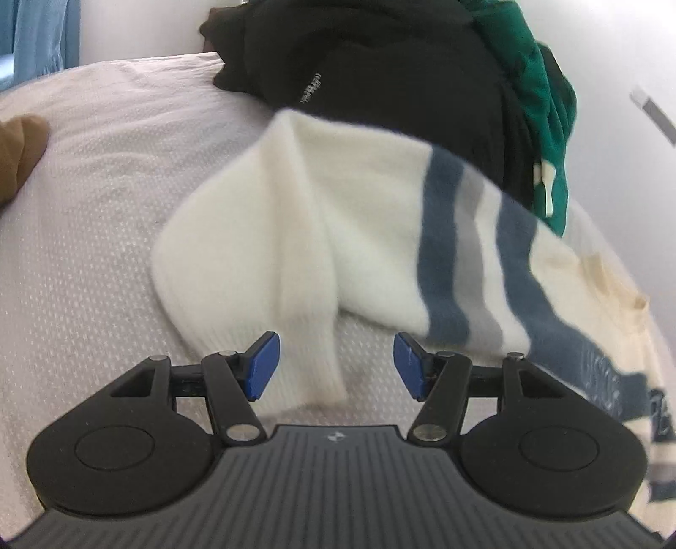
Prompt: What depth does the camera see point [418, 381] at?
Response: 10.7 cm

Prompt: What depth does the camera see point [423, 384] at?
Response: 10.3 cm

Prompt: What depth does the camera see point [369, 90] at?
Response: 23.9 cm

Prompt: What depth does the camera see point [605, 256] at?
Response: 52.2 cm

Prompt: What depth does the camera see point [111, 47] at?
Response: 111.1 cm

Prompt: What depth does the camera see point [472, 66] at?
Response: 24.1 cm

